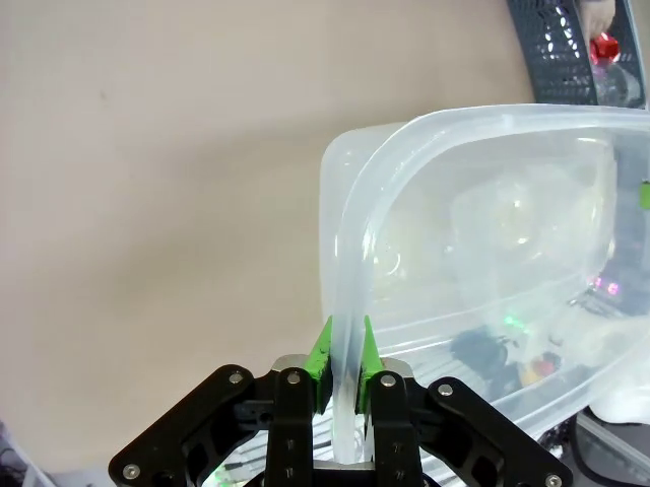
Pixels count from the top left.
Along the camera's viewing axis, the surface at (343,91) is 38.7 cm out.
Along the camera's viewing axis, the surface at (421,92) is 42.1 cm out.
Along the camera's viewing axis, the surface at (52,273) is 32.0 cm out.
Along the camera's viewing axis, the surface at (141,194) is 33.9 cm out.
